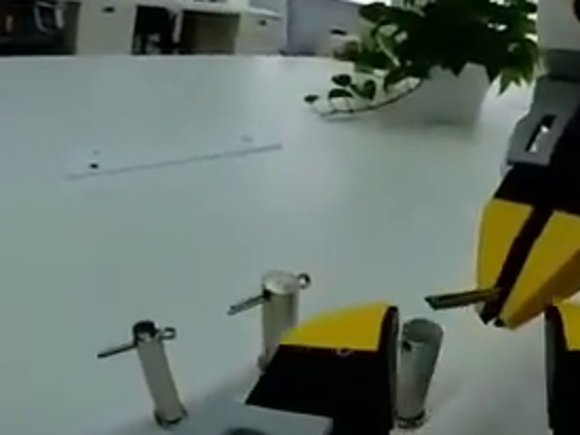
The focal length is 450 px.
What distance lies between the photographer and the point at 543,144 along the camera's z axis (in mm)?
165

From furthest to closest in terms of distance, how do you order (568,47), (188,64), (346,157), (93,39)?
(93,39), (188,64), (346,157), (568,47)

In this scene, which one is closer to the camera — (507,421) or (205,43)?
(507,421)

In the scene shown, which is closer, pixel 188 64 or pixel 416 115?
pixel 416 115

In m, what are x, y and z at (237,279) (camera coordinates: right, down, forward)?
(-0.041, 0.046, 0.329)

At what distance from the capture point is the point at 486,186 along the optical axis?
1.754 feet

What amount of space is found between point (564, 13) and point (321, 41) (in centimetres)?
165.8

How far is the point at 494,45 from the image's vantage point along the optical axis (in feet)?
2.26

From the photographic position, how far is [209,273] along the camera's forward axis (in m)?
0.33

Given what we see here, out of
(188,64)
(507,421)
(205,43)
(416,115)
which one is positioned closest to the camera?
(507,421)

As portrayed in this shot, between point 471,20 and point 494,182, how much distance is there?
33.3cm

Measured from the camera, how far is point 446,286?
0.34 m

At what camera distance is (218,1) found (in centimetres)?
346.8

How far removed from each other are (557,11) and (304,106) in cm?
65.6

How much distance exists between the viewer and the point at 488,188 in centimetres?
52.9

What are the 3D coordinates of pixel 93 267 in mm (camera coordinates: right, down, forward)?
(-151, 44, 315)

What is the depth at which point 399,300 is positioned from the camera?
0.32 meters

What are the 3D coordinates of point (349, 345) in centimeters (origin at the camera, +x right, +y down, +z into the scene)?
(1.1, 2.8, 9.4)

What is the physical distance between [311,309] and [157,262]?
0.12 meters

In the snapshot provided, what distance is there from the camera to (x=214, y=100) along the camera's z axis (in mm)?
750

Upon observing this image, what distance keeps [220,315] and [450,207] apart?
0.976 ft

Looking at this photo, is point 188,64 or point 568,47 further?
point 188,64

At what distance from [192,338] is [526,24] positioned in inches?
29.07
